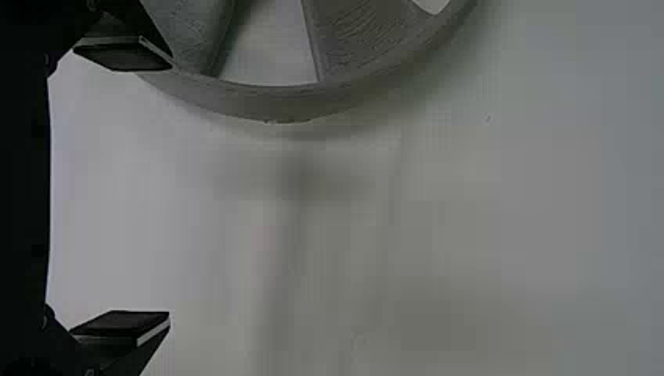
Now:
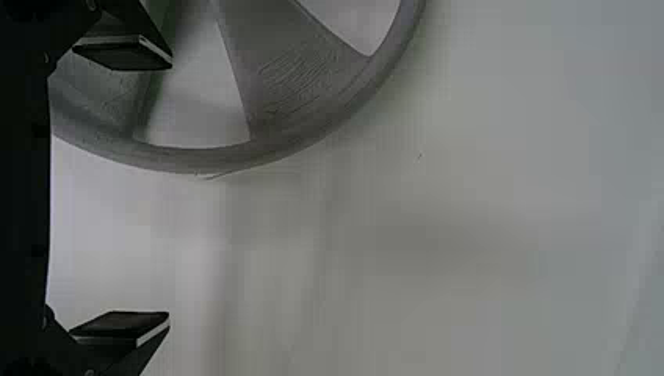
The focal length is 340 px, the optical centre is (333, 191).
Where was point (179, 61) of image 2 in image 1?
[252, 22]
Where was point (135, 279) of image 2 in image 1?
[189, 243]
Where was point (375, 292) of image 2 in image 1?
[447, 264]
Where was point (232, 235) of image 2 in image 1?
[294, 197]
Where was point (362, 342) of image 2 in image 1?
[434, 325]
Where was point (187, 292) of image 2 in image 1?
[243, 259]
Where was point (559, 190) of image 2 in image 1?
[641, 155]
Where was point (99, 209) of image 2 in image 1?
[160, 166]
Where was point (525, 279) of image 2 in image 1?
[614, 255]
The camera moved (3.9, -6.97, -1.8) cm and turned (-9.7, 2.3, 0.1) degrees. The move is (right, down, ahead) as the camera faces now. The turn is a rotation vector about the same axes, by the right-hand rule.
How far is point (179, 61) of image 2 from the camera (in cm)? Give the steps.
Same point in image 1: (252, 22)
Lens distortion: small
Without the rotation = (252, 22) rotated by (9.7, -2.3, -0.1) degrees = (227, -60)
Disparity in y = -60 - 61 = -121 px
Pixels from centre = -60 - 191 = -251 px
Depth = (focal length * move down - pixels from centre * move ahead) / disparity = (340 * (-6.97) - (-251) * (-1.8)) / (-121) = (-2369.8 - 451.8) / (-121) = -2821.6 / (-121) = 23.3 cm
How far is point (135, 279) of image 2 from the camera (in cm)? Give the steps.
Same point in image 1: (189, 243)
Lens distortion: small
Without the rotation = (189, 243) rotated by (9.7, -2.3, -0.1) degrees = (174, 186)
Disparity in y = 186 - 279 = -93 px
Pixels from centre = 186 - 191 = -5 px
Depth = (focal length * move down - pixels from centre * move ahead) / disparity = (340 * (-6.97) - (-5) * (-1.8)) / (-93) = (-2369.8 - 9) / (-93) = -2378.8 / (-93) = 25.6 cm
